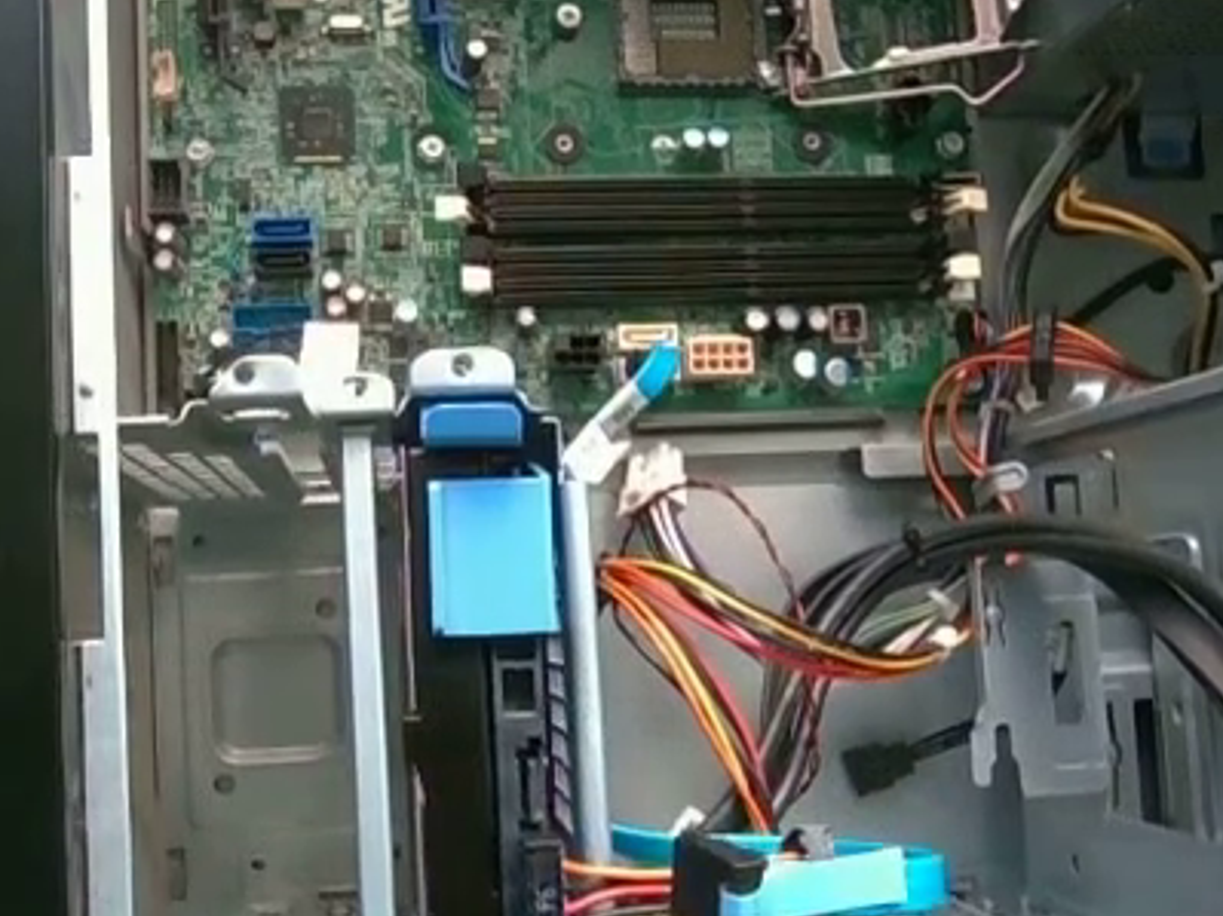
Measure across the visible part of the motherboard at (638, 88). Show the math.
True size ~ 23.8 cm
Opposite edges: (148, 88), (970, 88)
Size in pixels = 970 - 148 = 822 px
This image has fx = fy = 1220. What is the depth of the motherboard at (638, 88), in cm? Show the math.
Depth = focal length * true size / size in pixels = 1220 * 23.8 / 822 = 35.3 cm
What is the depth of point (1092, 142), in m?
0.359
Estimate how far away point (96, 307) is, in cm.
19.2
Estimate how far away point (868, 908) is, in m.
0.182
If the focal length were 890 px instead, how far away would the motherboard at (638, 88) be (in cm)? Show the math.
Depth = focal length * true size / size in pixels = 890 * 23.8 / 822 = 25.8 cm
